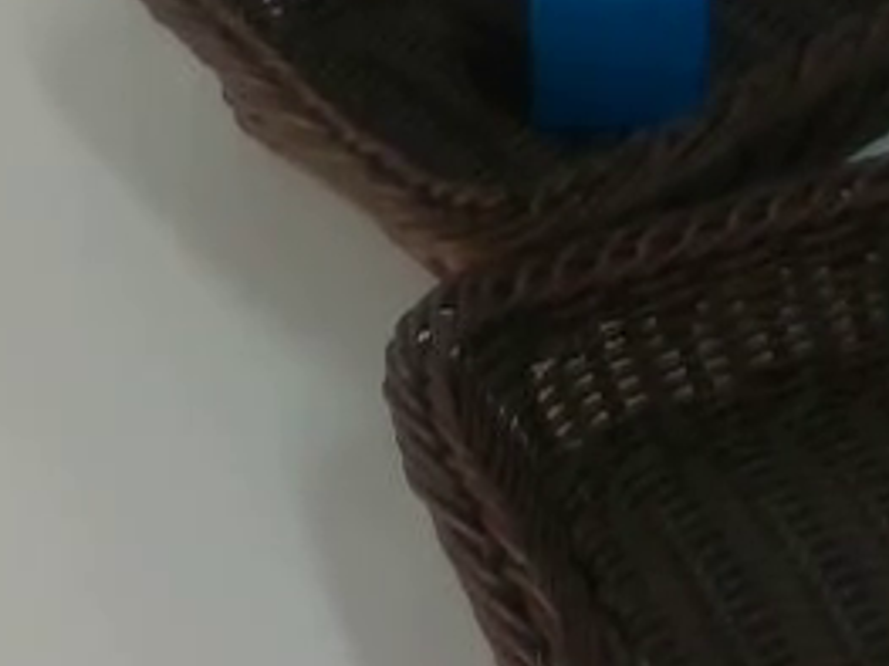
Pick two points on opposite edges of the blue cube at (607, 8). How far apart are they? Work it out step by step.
Physical span ≈ 4.9 cm
Edge pixels: (529, 8), (708, 8)
Span in pixels = 708 − 529 = 179 px
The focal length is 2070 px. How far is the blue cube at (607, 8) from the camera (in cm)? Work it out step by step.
Depth = focal length × physical span / span in pixels = 2070 × 4.9 / 179 = 56.7 cm
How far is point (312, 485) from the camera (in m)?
0.535
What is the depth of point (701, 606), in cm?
49.5
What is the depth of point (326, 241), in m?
0.596
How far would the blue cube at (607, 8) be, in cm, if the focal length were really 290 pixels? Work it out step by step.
Depth = focal length × physical span / span in pixels = 290 × 4.9 / 179 = 7.9 cm
